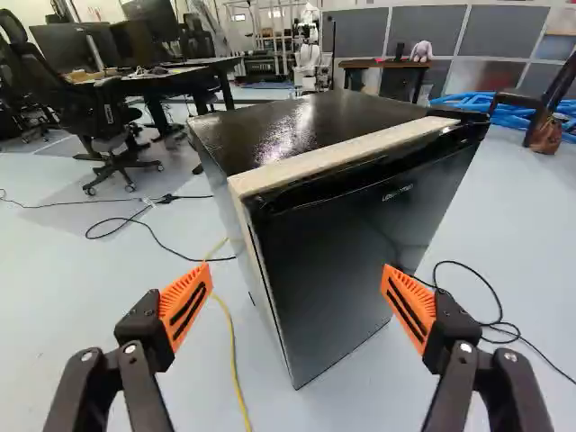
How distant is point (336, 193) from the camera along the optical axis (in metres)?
0.28

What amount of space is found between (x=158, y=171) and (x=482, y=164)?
3.02 meters

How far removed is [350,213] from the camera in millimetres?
314

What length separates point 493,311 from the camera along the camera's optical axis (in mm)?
915

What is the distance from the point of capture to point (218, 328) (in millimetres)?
910

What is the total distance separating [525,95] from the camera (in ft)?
6.53

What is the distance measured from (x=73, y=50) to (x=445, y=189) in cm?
267.9

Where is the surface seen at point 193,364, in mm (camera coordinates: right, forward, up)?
(-393, 815, -533)

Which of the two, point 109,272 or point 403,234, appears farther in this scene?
point 109,272

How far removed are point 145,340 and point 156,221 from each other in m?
1.65

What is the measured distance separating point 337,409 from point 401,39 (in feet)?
12.29

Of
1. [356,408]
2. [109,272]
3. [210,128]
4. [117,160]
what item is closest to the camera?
[210,128]

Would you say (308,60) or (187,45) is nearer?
(187,45)

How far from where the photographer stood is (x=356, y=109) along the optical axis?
47.8 centimetres

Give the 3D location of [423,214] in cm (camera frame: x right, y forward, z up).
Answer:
(26.3, 44.6, 2.0)

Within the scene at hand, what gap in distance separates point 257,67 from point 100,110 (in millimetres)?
5282

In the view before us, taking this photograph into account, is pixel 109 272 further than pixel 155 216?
No

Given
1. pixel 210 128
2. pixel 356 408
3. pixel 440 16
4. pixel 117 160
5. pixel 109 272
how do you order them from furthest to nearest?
pixel 440 16 → pixel 117 160 → pixel 109 272 → pixel 356 408 → pixel 210 128

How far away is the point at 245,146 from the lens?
35.3cm

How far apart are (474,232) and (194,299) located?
159.5 cm

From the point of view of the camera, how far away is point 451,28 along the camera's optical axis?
2477 millimetres

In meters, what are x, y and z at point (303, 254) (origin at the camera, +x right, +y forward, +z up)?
(0.010, 0.315, -0.044)

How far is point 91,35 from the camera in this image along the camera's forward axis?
170.8cm
